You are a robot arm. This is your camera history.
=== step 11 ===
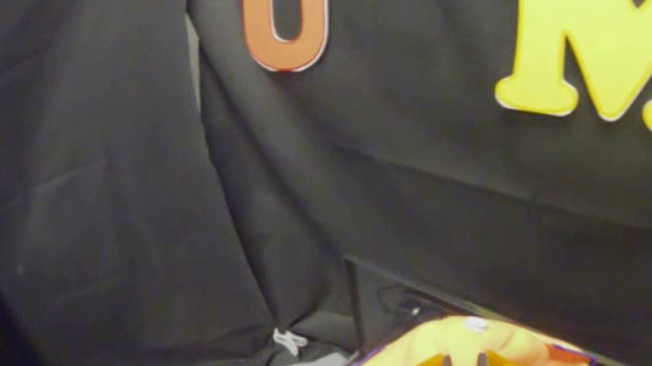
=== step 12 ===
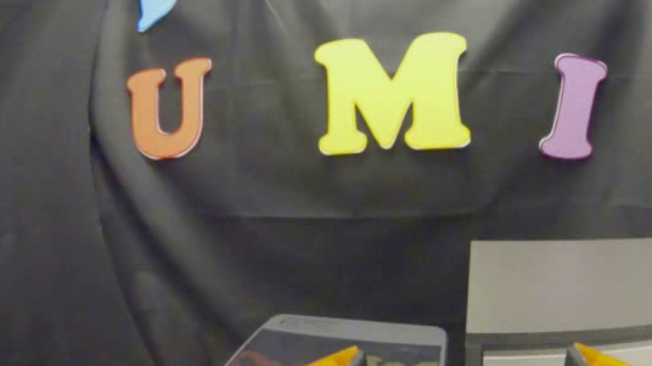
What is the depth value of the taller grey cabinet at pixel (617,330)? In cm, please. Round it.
roughly 24 cm
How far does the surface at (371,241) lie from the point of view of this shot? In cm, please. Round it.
roughly 91 cm
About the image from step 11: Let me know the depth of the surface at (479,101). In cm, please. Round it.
roughly 56 cm
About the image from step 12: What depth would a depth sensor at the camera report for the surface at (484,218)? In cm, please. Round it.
roughly 81 cm
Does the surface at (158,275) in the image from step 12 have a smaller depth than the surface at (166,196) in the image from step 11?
no
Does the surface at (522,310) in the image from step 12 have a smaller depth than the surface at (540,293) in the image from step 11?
yes
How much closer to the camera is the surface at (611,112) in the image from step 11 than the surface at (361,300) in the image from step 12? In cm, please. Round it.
54 cm
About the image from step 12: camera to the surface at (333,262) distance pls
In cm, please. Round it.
roughly 96 cm
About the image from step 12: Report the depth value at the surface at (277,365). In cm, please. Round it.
roughly 60 cm
